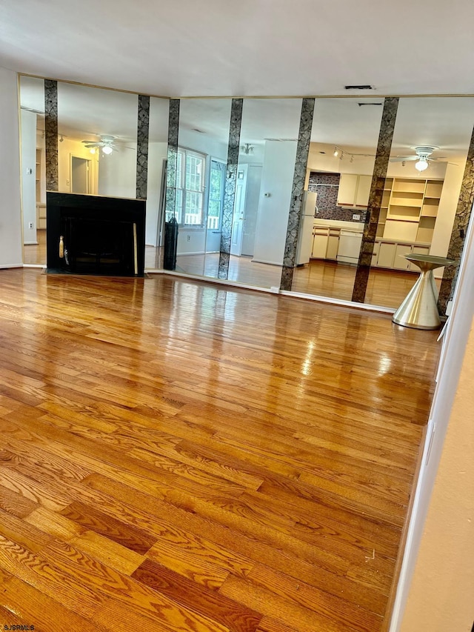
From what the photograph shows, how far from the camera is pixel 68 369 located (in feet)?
9.02

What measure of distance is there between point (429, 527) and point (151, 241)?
668cm

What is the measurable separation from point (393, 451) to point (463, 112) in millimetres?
4361

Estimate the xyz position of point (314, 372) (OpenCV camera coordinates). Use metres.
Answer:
(0.57, 0.42, 3.08)

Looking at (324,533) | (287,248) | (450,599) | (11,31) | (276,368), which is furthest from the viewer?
(287,248)

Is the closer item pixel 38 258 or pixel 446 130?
pixel 446 130

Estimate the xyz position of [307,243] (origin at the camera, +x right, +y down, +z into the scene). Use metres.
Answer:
(1.11, -1.14, 6.54)

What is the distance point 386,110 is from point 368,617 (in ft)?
17.4

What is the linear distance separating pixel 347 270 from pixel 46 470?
5.03m

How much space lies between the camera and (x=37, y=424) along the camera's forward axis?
2.07 meters

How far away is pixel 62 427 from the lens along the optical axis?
6.77 ft

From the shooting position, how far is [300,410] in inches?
97.1

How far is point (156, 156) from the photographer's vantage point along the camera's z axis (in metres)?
6.39

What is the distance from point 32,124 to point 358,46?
440cm

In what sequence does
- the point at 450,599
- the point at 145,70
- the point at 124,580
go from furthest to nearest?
1. the point at 145,70
2. the point at 124,580
3. the point at 450,599

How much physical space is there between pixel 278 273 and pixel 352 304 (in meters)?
1.24

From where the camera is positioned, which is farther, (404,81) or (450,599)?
(404,81)

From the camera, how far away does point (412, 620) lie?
737 mm

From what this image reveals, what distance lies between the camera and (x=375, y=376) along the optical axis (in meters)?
3.13

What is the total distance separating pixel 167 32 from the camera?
12.3 feet

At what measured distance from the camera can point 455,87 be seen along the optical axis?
4395mm

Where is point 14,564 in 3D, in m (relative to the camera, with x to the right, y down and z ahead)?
(-0.68, 0.76, 1.28)

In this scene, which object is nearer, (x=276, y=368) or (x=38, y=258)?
(x=276, y=368)
